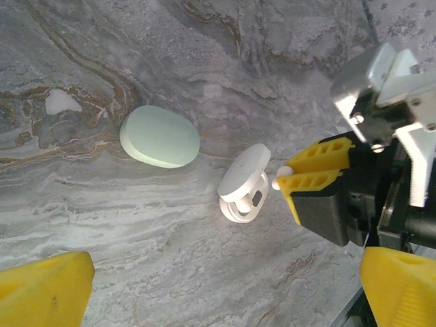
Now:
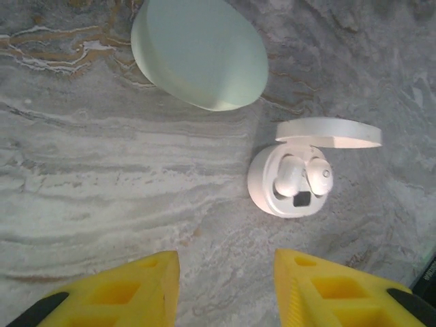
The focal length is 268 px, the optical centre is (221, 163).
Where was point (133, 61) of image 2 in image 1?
[121, 147]
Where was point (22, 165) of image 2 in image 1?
[67, 209]
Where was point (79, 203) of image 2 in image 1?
[97, 228]
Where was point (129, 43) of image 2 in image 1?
[118, 138]
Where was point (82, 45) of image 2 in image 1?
[94, 144]
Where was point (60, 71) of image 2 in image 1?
[84, 159]
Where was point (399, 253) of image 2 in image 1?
[346, 255]
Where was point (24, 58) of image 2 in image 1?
[67, 156]
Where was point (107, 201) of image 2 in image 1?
[112, 226]
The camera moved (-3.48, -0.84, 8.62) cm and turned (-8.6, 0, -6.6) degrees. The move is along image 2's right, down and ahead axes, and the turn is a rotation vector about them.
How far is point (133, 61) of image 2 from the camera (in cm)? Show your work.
Same point in image 1: (121, 147)
Lens distortion: small
Without the rotation = (121, 147) rotated by (8.6, 0, 6.6) degrees = (124, 94)
Parallax in y = 94 − 61 = 33 px
Pixels from centre = 94 − 163 = -69 px
Depth = (focal length × move down − pixels from centre × move ahead) / parallax = (268 × (-0.84) − (-69) × 8.62) / 33 = (-225.12 − (-594.78)) / 33 = 369.66 / 33 = 11.2 cm
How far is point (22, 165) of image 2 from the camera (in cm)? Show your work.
Same point in image 1: (67, 209)
Lens distortion: small
Without the rotation = (67, 209) rotated by (8.6, 0, 6.6) degrees = (67, 151)
Parallax in x = 67 − 22 = 45 px
Pixels from centre = 67 − 221 = -154 px
Depth = (focal length × move right − pixels from centre × move ahead) / parallax = (268 × (-3.48) − (-154) × 8.62) / 45 = (-932.64 − (-1327.48)) / 45 = 394.84 / 45 = 8.8 cm
